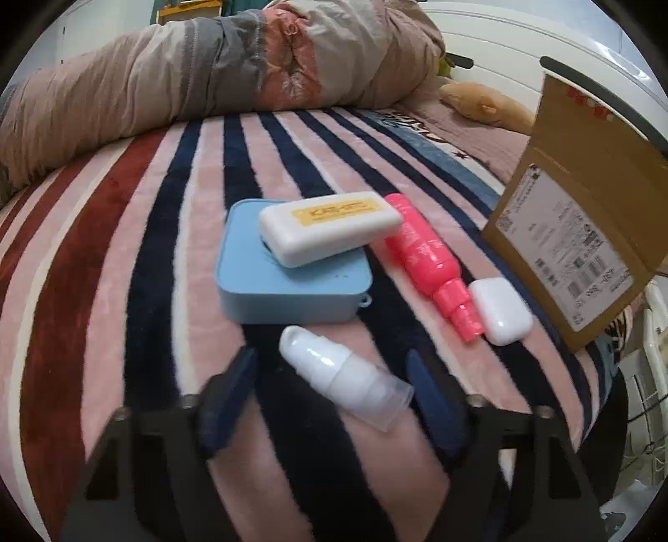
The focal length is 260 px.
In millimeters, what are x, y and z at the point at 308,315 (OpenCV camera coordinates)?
(-12, 17, 130)

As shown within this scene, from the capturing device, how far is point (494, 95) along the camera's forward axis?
34.9 cm

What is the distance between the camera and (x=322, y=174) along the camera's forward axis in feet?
0.816

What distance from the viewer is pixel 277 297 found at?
115mm

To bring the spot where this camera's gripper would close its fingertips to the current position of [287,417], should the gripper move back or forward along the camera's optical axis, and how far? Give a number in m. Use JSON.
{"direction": "back", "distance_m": 0.030}

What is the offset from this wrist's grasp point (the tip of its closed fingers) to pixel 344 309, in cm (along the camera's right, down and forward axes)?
(0.6, -2.1, 0.0)

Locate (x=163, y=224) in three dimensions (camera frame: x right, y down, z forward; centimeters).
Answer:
(-13.5, -4.7, 16.8)

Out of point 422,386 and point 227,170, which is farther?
point 227,170

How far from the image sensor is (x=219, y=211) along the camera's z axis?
186 mm

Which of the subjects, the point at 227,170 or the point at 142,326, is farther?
the point at 227,170

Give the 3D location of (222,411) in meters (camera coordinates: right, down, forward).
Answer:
(-0.038, 0.045, 0.075)

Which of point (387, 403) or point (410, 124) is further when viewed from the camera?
point (410, 124)

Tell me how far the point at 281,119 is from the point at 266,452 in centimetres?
47.3

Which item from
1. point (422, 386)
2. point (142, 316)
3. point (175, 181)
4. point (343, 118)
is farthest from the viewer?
point (343, 118)

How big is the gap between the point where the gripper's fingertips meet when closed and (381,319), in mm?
34

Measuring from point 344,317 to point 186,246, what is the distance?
11.8 cm

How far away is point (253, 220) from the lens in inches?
5.58

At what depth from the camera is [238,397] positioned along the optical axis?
0.089 metres

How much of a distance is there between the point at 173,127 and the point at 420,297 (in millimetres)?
481

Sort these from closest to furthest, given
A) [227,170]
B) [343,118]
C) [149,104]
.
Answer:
[227,170]
[149,104]
[343,118]

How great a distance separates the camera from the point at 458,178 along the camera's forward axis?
1.034ft

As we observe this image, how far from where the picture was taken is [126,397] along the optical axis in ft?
0.281

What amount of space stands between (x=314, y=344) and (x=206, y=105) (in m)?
0.475

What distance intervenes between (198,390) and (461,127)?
0.597 metres

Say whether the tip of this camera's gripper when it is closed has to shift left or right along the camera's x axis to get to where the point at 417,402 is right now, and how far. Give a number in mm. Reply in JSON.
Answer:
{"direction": "right", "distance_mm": 43}

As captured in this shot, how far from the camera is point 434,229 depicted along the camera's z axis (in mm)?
214

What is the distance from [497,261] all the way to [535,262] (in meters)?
0.039
